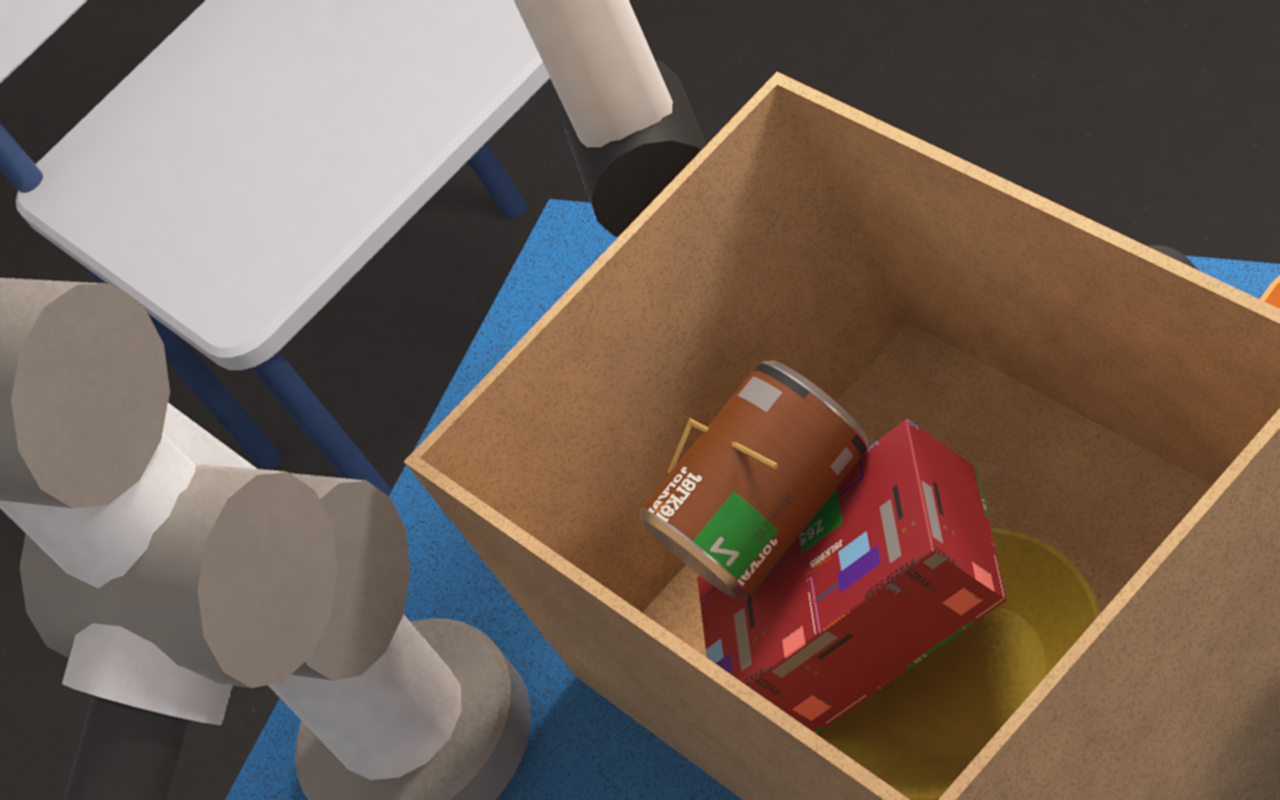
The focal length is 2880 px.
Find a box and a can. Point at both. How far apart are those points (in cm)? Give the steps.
Box: at (864, 583), depth ~ 148.1 cm
Can: at (742, 494), depth ~ 149.4 cm
Difference in the image plane ~ 7.7 cm
Depth difference = 149.4 - 148.1 = 1.3 cm
Straight-line distance = sqrt(difference in the image plane**2 + depth difference**2) = sqrt(7.7**2 + 1.3**2) = 7.8 cm
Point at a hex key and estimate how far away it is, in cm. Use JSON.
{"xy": [734, 445], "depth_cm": 150.1}
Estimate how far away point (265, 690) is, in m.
2.841
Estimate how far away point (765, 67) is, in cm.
308.9
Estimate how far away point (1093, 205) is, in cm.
277.7
